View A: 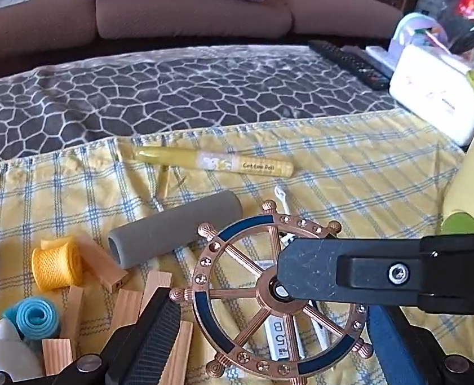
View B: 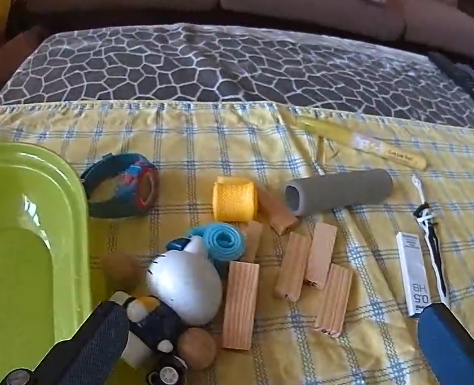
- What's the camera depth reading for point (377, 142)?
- The camera is 13.0 inches from point (377, 142).
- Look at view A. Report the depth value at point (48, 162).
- 11.8 inches.
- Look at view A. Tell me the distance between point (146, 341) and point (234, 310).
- The distance is about 5.4 inches.
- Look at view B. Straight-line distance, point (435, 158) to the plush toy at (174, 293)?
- roughly 13.0 inches
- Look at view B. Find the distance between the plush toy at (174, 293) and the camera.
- 6.8 inches from the camera.
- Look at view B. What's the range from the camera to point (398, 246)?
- Depth: 10.2 inches.
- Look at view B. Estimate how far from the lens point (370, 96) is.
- Roughly 17.1 inches from the viewpoint.
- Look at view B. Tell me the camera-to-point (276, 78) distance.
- Estimated at 16.6 inches.
